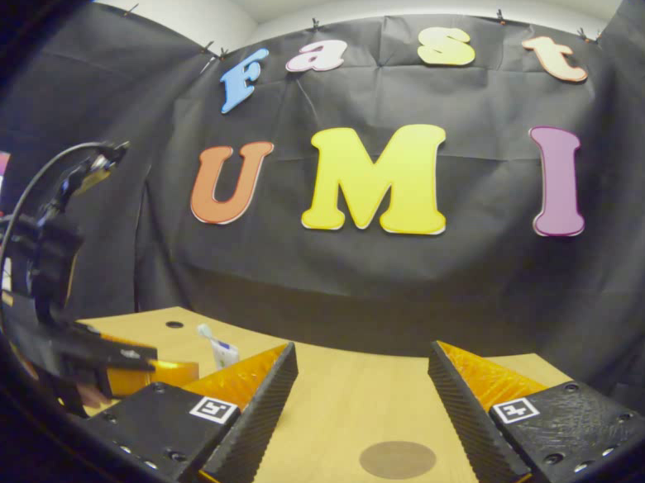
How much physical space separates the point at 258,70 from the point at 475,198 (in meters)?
1.002

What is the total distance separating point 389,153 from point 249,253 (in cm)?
49.4

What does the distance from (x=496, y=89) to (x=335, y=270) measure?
0.737 metres

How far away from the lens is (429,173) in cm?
56.8

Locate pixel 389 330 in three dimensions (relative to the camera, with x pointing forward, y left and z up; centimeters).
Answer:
(60.7, -15.9, -25.4)

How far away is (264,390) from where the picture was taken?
9.9 centimetres

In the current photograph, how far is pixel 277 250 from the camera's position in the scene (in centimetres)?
71.2

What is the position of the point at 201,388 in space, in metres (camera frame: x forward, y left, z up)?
(0.094, 0.059, -0.076)

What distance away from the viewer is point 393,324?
0.602m

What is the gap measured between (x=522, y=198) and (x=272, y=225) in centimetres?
64.1

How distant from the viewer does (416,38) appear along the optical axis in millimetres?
615

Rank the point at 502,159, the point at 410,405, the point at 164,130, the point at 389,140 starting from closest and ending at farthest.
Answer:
the point at 410,405 → the point at 502,159 → the point at 389,140 → the point at 164,130

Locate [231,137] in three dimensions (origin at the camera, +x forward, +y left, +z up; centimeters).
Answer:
(86.2, 35.0, 42.1)

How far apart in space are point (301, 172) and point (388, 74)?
1.489ft

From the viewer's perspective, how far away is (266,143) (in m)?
0.788

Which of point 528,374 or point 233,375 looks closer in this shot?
point 233,375

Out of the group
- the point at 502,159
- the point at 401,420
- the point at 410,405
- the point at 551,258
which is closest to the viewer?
the point at 401,420

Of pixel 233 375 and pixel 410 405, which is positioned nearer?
pixel 233 375

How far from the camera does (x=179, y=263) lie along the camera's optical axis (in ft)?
2.825

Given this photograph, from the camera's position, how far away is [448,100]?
56.9 cm

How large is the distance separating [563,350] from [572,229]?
35.9 cm

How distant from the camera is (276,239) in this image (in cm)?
71.8
